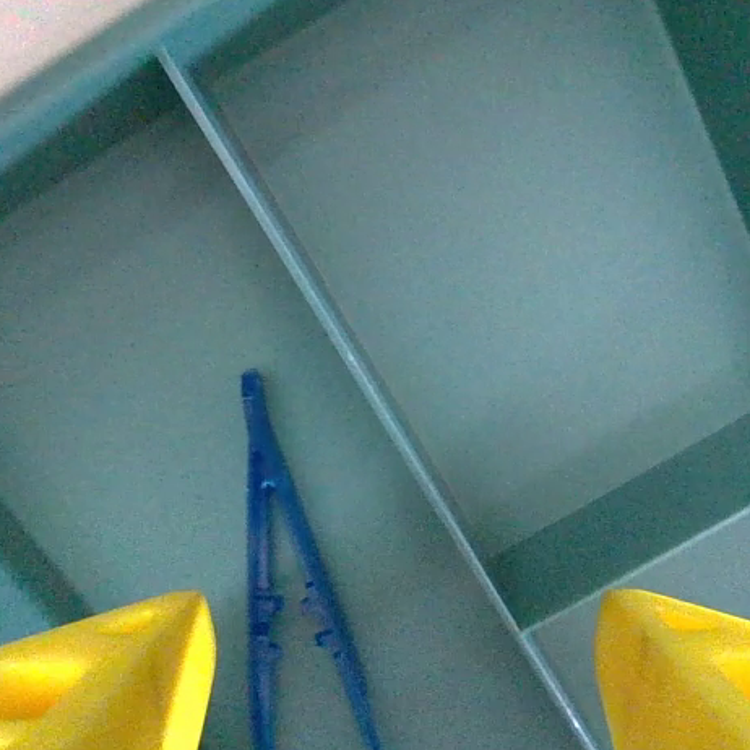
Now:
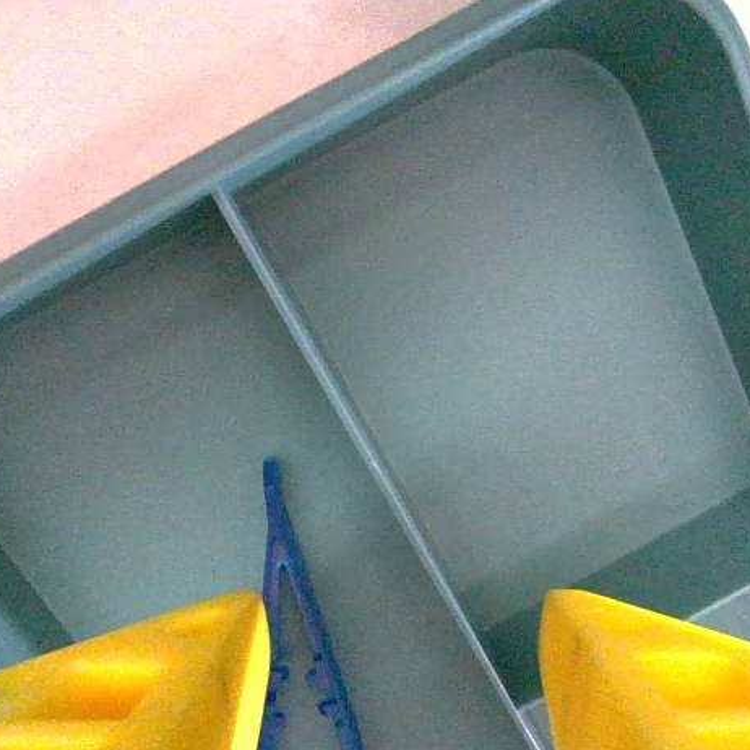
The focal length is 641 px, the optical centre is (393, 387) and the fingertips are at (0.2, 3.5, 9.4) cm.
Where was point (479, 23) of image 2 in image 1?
out of view
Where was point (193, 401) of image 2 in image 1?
[170, 311]
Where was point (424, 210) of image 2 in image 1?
[406, 92]
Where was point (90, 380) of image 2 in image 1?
[61, 294]
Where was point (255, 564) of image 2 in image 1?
[241, 486]
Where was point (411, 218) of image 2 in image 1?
[393, 102]
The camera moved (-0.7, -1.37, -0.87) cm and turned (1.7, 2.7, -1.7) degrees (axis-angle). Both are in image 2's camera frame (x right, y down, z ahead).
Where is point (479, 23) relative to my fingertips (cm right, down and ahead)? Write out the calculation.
In image 1: out of view, so can't triangulate
Depth by eye: about 8.6 cm
Right of the camera = (x - centre x) * depth / focal length = (479 - 393) * 8.6 / 641 = 1.2 cm
Down from the camera = (y - centre y) * depth / focal length = (23 - 387) * 8.6 / 641 = -4.9 cm
From the fingertips = (right, down, depth) - fingertips = (1.2, -4.9, 8.6) - (0.2, 3.5, 9.4) = (1.0, -8.4, -0.8) cm
Between the fingers? no
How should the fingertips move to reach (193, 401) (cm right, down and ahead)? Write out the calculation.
In image 1: (170, 311)
Lens distortion: small
Without the rotation = (170, 311) rotated by (-1.7, -2.7, 1.7) degrees = (138, 322)
Shift in y = 322 - 401 = -79 px
Pixels from centre = 322 - 387 = -65 px
Depth = (focal length * move down - pixels from centre * move ahead) / shift = (641 * (-1.37) - (-65) * (-0.87)) / (-79) = (-878.17 - 56.55) / (-79) = -934.72 / (-79) = 11.8 cm
Right of the camera = (x - centre x) * depth / focal length = (193 - 393) * 11.8 / 641 = -3.7 cm
Down from the camera = (y - centre y) * depth / focal length = (401 - 387) * 11.8 / 641 = 0.3 cm
From the fingertips = (right, down, depth) - fingertips = (-3.7, 0.3, 11.8) - (0.2, 3.5, 9.4) = (-3.9, -3.2, 2.4) cm
Between the fingers? no
